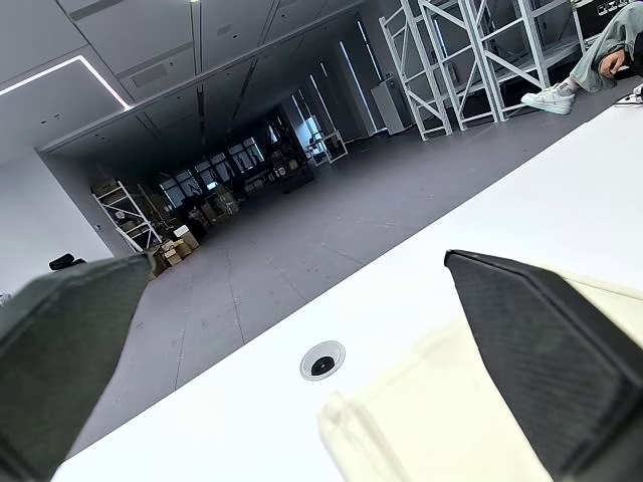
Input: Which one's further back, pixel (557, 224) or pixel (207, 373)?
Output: Pixel (207, 373).
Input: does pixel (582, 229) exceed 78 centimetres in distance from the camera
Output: Nope.
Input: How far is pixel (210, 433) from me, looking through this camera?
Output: 38.7 centimetres.
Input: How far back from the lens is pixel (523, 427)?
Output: 6.6 centimetres.
